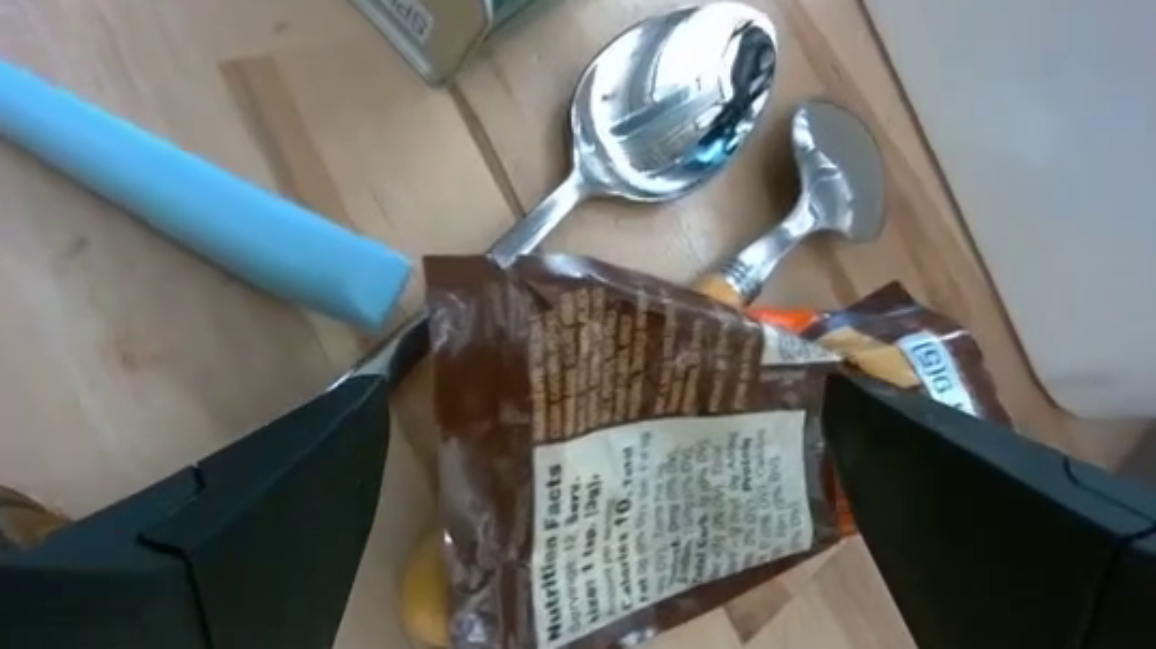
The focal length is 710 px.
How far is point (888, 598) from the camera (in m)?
0.17
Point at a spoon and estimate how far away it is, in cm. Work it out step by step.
Pixel: (673, 91)
Opposite edges: (572, 107), (709, 180)
Apparent size = √((709 − 572)² + (180 − 107)²) = 155 px
Physical size ≈ 3.7 cm
Distance = focal length × physical size ÷ apparent size = 710 × 3.7 ÷ 155 = 16.9 cm
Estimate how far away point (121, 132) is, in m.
0.12
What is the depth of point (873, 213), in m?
0.20
